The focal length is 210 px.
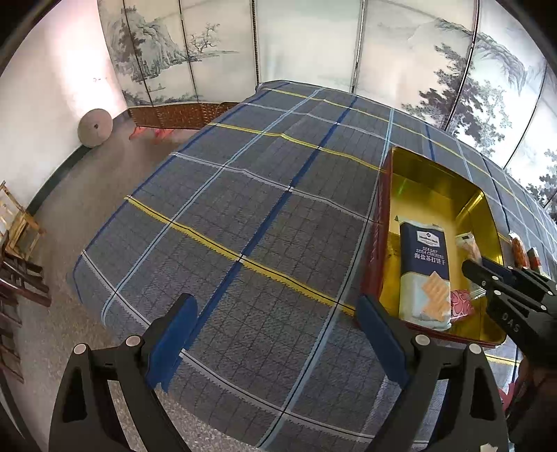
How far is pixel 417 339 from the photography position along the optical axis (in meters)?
0.064

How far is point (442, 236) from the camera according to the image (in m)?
0.181

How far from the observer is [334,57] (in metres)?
0.712

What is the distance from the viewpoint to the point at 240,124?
0.362 m

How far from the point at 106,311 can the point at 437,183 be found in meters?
0.471

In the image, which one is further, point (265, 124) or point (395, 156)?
point (265, 124)

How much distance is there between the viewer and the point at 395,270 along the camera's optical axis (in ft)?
0.589

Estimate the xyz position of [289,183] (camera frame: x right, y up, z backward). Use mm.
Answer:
(15, 68, -269)

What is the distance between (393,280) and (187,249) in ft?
0.688

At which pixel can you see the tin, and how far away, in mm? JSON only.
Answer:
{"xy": [434, 181], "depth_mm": 253}

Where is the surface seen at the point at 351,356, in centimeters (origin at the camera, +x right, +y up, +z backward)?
(6.4, -10.4, -15.7)

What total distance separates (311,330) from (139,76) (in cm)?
194.7

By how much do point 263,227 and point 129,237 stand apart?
0.565 ft

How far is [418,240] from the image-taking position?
0.178m

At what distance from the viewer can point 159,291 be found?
0.189 metres

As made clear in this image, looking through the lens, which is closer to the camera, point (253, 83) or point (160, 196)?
point (160, 196)

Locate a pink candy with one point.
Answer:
(459, 302)

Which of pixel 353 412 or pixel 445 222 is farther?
pixel 445 222

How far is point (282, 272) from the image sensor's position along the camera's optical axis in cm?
20.2
